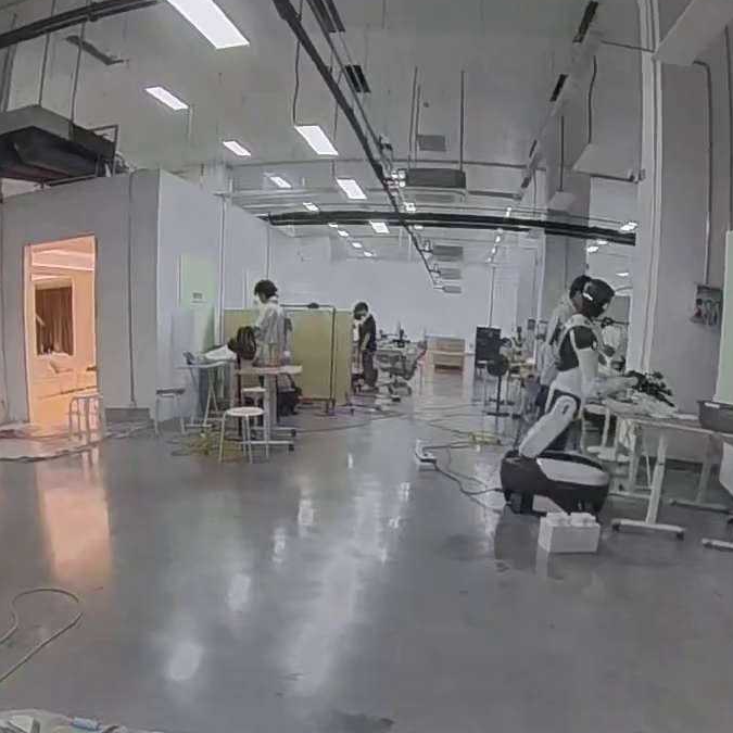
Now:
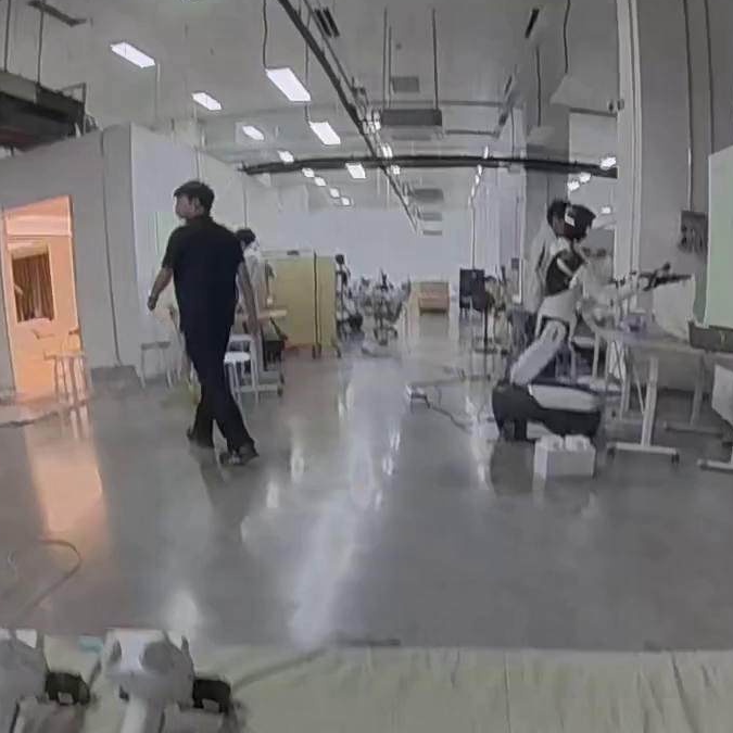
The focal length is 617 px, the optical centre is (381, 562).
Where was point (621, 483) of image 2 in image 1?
[624, 561]
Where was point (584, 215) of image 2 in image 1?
[602, 291]
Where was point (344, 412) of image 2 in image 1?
[354, 472]
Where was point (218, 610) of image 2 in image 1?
[215, 675]
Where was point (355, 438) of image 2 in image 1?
[363, 500]
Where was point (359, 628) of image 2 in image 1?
[354, 706]
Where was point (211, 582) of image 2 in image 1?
[210, 646]
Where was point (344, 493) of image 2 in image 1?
[349, 558]
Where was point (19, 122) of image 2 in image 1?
[49, 158]
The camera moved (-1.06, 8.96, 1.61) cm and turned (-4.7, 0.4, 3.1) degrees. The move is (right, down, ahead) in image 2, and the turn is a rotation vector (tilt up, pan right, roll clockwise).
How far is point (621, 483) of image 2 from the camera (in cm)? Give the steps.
Match in image 1: (624, 561)
Lens distortion: too large to triangulate
Depth ≈ 316.4 cm
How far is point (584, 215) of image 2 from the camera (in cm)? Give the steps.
Match in image 1: (602, 291)
Lens distortion: too large to triangulate
Depth ≈ 329.5 cm
